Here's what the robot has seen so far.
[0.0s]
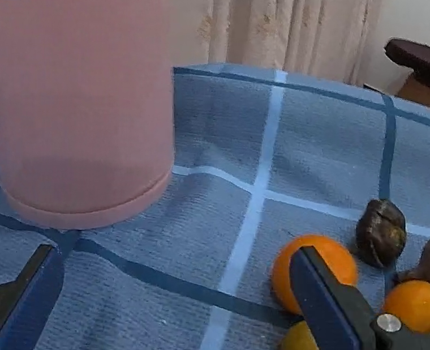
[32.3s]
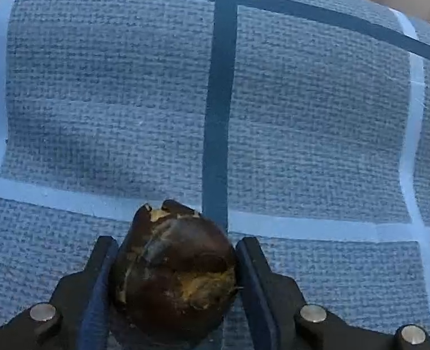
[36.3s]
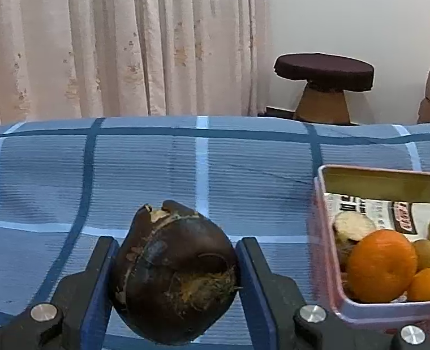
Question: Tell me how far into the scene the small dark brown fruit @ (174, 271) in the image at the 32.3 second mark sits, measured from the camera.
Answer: 9.5cm.

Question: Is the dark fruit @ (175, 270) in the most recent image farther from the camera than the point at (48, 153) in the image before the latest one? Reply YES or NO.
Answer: NO.

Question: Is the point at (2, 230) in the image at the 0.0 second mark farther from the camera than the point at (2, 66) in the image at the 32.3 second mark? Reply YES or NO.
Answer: YES.

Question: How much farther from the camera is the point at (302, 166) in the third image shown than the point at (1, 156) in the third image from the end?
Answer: 11.7cm.

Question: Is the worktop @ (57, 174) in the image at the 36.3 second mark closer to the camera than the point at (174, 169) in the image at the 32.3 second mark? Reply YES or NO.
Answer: NO.

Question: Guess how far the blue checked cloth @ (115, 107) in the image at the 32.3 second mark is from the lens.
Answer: 14.6cm.

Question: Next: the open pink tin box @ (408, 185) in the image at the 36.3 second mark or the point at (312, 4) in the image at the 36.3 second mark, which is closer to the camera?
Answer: The open pink tin box @ (408, 185) in the image at the 36.3 second mark.

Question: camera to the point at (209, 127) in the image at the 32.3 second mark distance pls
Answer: 15.0cm.

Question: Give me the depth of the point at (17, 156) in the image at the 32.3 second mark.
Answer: 14.2cm.

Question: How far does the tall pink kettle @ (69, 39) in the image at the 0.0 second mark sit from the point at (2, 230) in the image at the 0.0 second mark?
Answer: 13.1cm.

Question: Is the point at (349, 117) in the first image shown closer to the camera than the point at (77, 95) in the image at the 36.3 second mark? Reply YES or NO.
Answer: YES.

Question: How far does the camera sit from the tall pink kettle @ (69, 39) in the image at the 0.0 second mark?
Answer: 14.7cm.

